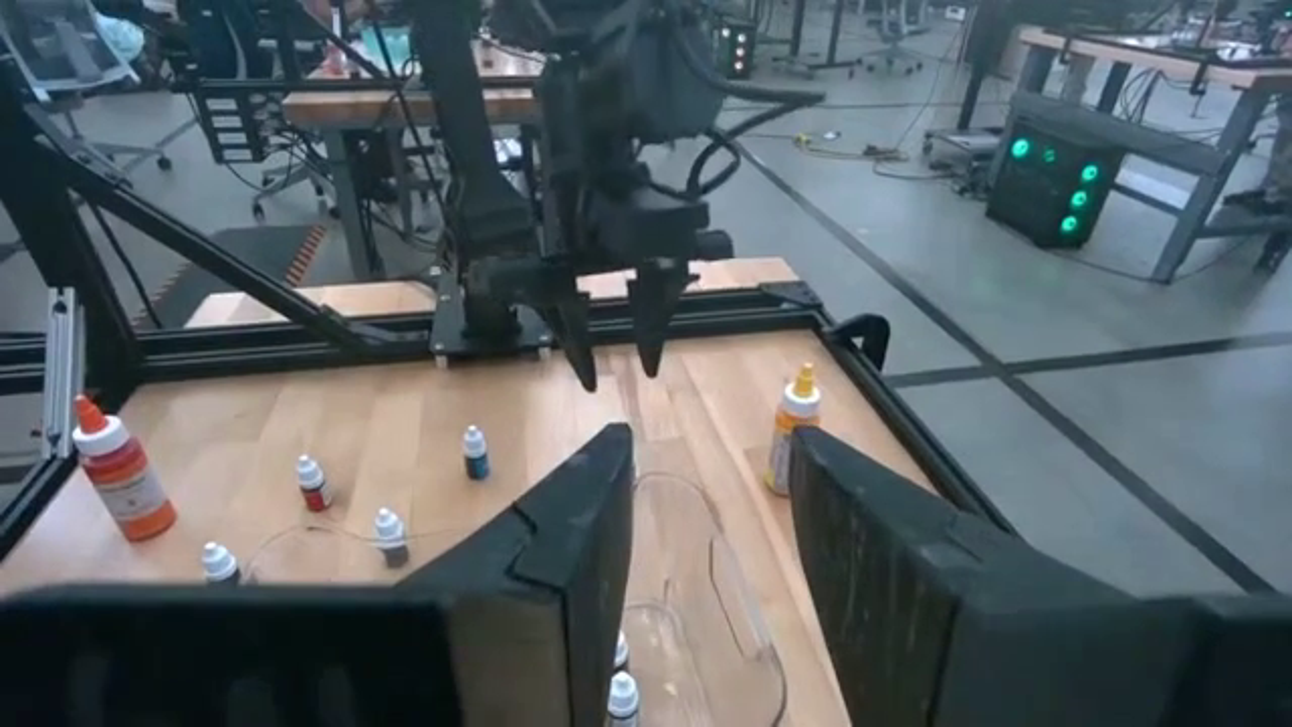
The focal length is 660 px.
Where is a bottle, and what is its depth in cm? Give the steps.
Position in the image: (114, 461)
Endpoints: (81, 397), (153, 537)
Size in the image = sqrt((153 - 81)^2 + (537 - 397)^2) = 157 px
True size: about 11.6 cm
Depth = focal length * true size / size in the image = 660 * 11.6 / 157 = 48.8 cm
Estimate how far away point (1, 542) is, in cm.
47.4
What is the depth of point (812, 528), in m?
0.093
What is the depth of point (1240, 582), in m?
1.606
